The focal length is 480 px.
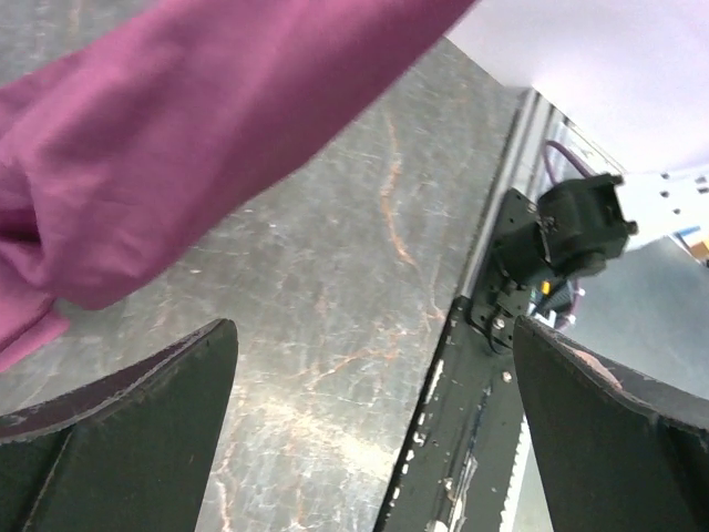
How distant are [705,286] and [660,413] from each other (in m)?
0.83

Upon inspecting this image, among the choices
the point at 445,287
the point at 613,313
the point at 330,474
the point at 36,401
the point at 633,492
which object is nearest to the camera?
the point at 633,492

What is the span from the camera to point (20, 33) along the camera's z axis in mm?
386

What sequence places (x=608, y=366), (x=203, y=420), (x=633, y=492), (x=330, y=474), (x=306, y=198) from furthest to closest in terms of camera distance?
(x=306, y=198)
(x=330, y=474)
(x=203, y=420)
(x=608, y=366)
(x=633, y=492)

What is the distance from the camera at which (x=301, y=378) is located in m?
0.40

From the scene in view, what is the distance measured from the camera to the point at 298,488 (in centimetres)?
36.6

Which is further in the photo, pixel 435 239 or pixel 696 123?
pixel 696 123

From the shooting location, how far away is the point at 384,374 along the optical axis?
16.94 inches

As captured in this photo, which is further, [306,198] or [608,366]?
[306,198]

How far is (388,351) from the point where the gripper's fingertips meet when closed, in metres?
0.30

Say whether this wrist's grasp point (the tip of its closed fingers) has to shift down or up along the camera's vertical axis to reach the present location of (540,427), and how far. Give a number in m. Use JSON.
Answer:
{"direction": "down", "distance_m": 0.022}

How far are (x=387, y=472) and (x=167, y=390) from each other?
1.115 feet

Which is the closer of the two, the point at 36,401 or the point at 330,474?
the point at 36,401

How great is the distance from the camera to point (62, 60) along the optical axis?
0.36m

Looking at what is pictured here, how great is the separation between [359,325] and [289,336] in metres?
0.07

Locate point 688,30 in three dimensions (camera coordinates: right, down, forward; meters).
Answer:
(0.403, -0.284, 0.553)

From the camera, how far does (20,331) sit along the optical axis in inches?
12.49

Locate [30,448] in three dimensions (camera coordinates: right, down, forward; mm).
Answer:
(-41, 23, 63)

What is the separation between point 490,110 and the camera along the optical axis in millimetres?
632

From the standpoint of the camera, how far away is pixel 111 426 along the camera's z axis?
0.264ft

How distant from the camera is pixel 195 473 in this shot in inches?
4.56

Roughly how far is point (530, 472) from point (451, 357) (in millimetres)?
138

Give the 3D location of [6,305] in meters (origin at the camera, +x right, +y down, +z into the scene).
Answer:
(-0.219, 0.025, 0.311)

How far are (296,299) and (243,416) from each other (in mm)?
104

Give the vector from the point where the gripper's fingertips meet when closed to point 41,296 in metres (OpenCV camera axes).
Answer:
(-0.210, 0.001, 0.172)

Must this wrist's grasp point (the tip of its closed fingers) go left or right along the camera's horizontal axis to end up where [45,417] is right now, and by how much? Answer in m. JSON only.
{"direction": "left", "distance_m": 0.055}

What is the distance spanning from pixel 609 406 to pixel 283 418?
325 millimetres
